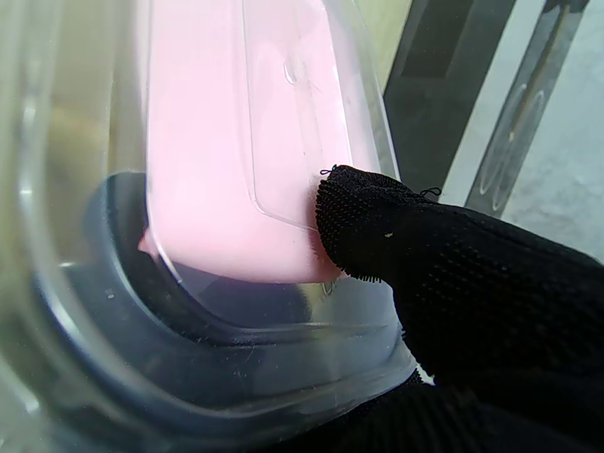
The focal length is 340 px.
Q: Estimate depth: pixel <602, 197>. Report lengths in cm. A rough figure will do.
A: 27
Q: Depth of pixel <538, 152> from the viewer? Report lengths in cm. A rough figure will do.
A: 30
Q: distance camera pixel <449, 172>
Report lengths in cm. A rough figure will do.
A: 34
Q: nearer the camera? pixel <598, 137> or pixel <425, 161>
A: pixel <598, 137>
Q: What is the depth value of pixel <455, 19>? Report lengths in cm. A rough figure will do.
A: 36
